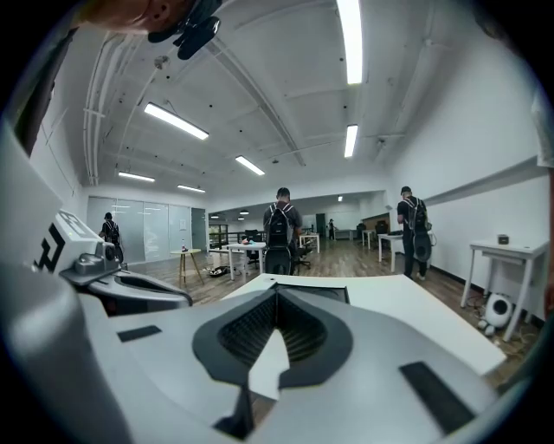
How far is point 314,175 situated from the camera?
4245mm

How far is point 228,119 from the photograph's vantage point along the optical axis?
7.692ft

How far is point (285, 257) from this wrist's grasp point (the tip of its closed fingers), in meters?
1.399

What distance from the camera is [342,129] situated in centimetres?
256.5

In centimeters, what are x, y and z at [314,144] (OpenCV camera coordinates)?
(102.5, -228.2, 329.1)

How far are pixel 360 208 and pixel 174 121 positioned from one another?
622.5cm

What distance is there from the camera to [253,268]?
3311 millimetres

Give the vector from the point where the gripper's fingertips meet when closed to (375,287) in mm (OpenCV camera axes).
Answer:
(416, 210, 342)

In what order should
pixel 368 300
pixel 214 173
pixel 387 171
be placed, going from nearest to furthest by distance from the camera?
pixel 368 300 → pixel 387 171 → pixel 214 173

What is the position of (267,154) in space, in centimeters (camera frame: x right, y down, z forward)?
(-36.8, -227.6, 393.0)

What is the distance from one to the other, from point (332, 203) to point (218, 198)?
5064 millimetres

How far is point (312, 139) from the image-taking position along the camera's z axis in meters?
3.065

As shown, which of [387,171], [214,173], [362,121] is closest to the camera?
[362,121]

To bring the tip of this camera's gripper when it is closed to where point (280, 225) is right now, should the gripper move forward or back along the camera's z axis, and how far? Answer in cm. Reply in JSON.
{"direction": "forward", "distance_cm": 139.2}

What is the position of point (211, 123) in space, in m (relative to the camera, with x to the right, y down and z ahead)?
(-1.538, -2.339, 2.377)

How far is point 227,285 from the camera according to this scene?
2.248 meters

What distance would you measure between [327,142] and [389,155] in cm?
191.9

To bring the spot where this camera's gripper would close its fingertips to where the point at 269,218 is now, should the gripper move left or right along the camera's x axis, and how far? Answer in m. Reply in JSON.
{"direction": "left", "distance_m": 0.098}

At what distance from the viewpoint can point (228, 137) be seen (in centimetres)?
297.3

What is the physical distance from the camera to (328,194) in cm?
411.2

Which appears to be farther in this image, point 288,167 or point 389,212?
point 288,167

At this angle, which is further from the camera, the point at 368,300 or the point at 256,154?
the point at 256,154

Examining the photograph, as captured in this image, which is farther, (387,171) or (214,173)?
(214,173)

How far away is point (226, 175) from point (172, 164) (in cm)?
216.3

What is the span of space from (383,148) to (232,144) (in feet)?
13.741

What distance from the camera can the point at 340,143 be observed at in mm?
3025

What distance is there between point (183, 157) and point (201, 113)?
2.062 m
